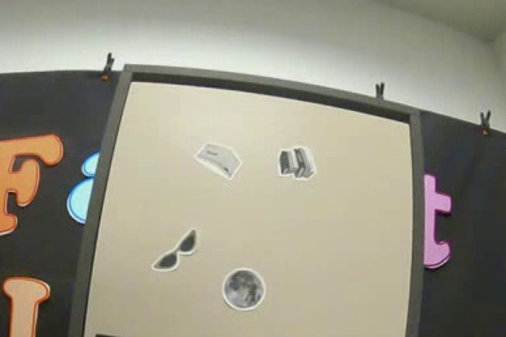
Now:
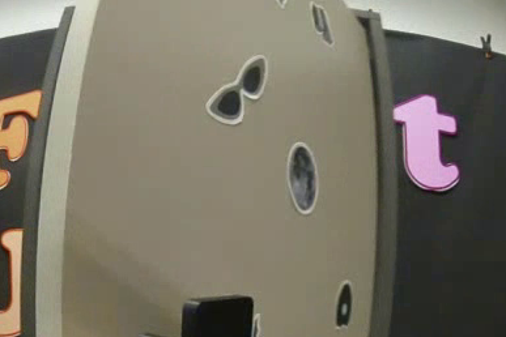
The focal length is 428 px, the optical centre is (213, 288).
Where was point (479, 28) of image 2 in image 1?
[477, 102]
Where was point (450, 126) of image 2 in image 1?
[445, 204]
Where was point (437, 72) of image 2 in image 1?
[435, 149]
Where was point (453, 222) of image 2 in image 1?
[440, 299]
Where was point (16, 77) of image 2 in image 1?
[30, 118]
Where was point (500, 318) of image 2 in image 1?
out of view
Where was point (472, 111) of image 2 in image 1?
[466, 190]
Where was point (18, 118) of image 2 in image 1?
[31, 161]
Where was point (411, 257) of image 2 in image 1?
hidden
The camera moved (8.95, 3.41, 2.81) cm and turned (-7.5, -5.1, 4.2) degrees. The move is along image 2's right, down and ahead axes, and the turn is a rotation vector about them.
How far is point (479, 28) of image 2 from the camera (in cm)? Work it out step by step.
Same point in image 1: (477, 102)
Lens distortion: too large to triangulate
Depth ≈ 113.0 cm
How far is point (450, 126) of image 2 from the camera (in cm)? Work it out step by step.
Same point in image 1: (445, 204)
Lens distortion: too large to triangulate
Depth ≈ 87.1 cm
